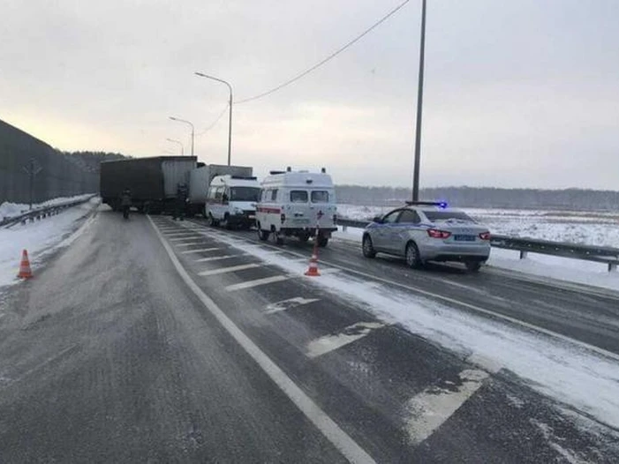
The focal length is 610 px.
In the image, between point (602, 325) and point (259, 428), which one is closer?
point (259, 428)

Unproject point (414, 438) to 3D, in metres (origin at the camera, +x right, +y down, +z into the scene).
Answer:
(0.73, 1.45, 4.30)

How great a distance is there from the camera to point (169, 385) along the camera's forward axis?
17.4 ft

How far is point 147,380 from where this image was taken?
5.41 meters

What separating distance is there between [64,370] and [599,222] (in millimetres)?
64168

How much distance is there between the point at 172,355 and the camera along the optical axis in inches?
248

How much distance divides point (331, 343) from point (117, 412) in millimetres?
2939

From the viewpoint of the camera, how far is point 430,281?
12.9m

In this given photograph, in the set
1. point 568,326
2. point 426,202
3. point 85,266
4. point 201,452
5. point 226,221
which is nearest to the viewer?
point 201,452

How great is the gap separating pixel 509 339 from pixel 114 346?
184 inches

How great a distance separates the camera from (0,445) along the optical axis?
3967 mm

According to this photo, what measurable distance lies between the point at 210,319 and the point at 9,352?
260cm

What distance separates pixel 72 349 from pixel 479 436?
4286 millimetres

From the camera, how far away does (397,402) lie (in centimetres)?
505

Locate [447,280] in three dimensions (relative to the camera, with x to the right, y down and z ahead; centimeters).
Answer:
(301, 106, 1349)

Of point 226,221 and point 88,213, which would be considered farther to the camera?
point 88,213

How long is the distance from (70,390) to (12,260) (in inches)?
425

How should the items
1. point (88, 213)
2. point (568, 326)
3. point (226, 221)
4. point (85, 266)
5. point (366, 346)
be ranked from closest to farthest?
point (366, 346), point (568, 326), point (85, 266), point (226, 221), point (88, 213)

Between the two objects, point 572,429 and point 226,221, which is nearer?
point 572,429

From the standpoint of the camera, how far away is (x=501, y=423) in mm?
4661

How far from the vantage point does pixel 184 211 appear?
132 feet

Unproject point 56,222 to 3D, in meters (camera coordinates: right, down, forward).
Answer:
(-13.03, -0.48, 30.71)

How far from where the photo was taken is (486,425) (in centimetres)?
461
